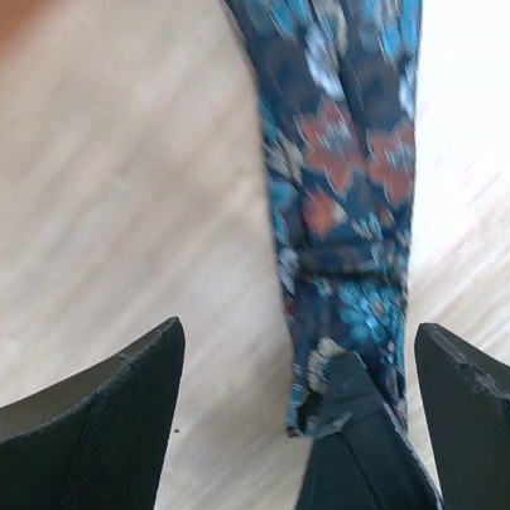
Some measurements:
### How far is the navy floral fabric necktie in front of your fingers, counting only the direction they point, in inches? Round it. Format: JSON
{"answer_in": 5}

